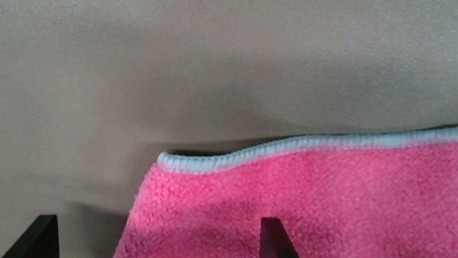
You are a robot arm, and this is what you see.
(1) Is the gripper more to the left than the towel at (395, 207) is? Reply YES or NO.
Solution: YES
